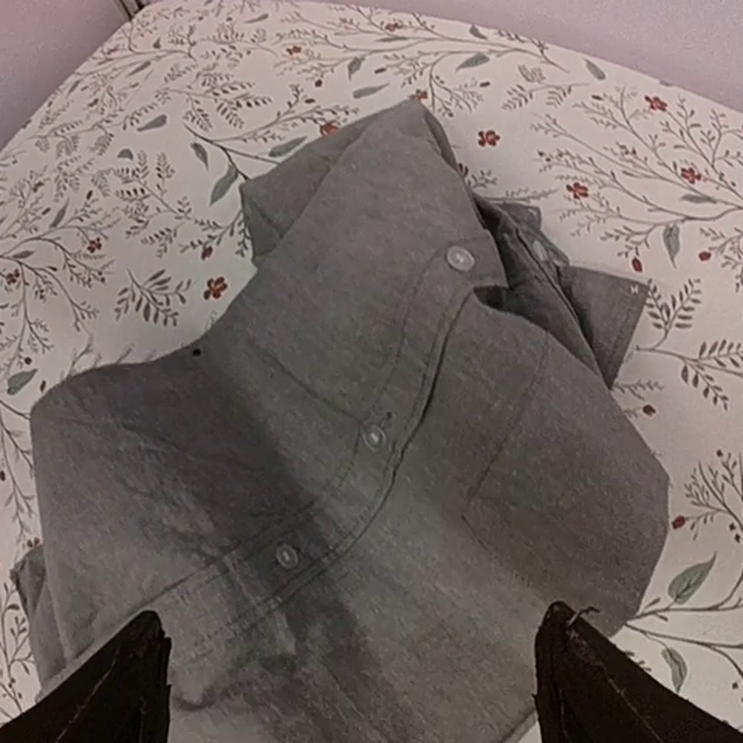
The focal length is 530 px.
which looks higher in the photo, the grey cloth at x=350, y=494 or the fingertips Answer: The grey cloth at x=350, y=494
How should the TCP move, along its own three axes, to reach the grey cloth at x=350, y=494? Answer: Right: 0.1 inches, down: 3.0 inches and forward: 5.6 inches
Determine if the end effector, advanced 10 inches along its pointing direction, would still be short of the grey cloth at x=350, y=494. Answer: No
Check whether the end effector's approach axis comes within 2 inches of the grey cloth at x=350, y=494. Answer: No
